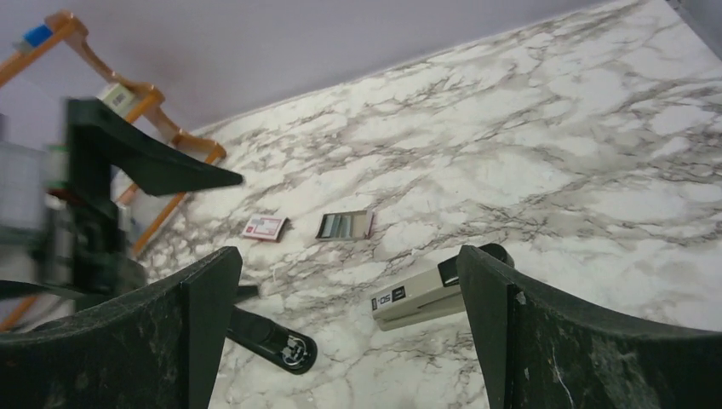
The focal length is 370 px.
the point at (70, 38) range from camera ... 59.1 centimeters.
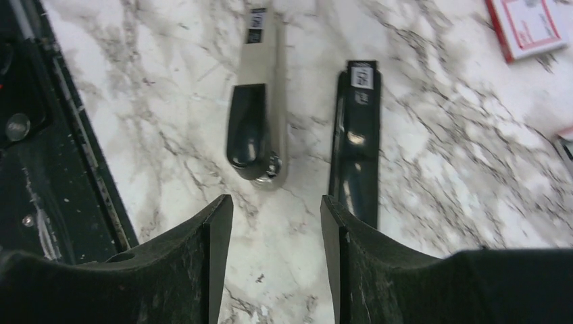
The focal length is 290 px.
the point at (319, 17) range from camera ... 26.6 centimeters.
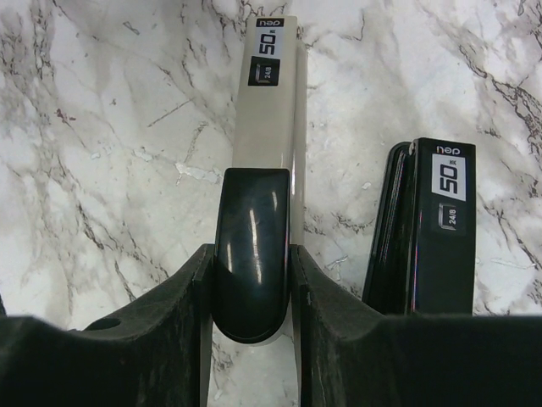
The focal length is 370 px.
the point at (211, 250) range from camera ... 13.4 centimeters.
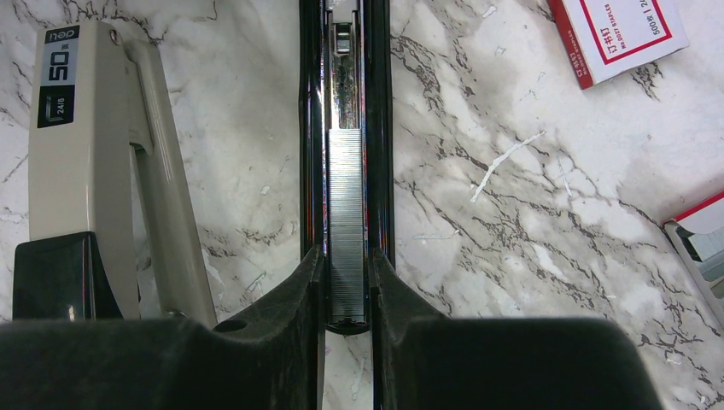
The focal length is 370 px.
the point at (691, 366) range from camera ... 16.2 centimeters.
